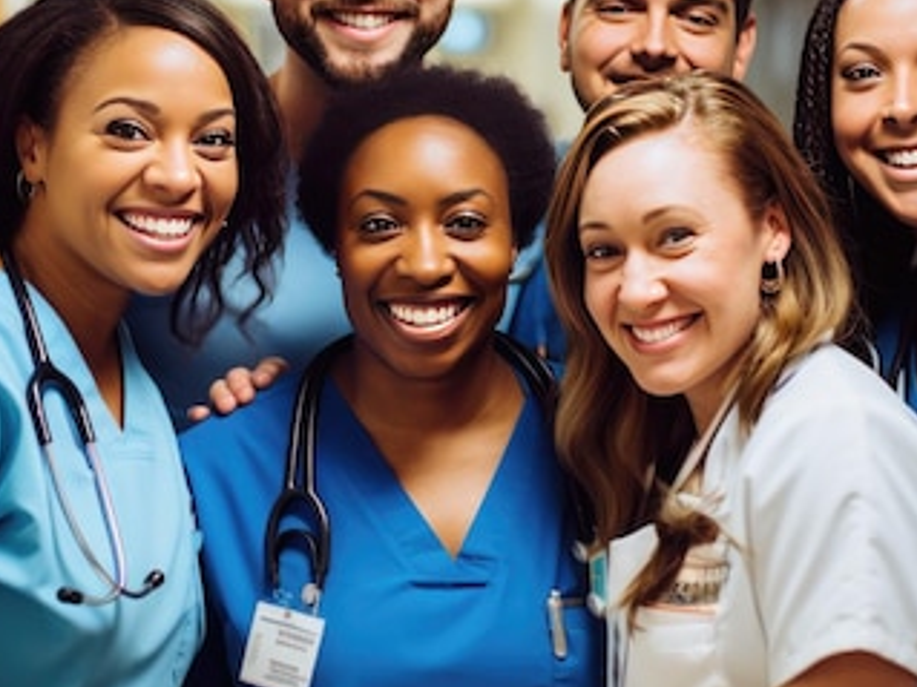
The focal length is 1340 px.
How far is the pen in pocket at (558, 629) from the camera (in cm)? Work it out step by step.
Edge pixels: (555, 589), (559, 660)
True size ~ 6.1 cm
Size in the image = sqrt((559 - 555)**2 + (660 - 589)**2) = 71 px
Depth = focal length * true size / size in the image = 1340 * 6.1 / 71 = 115.1 cm
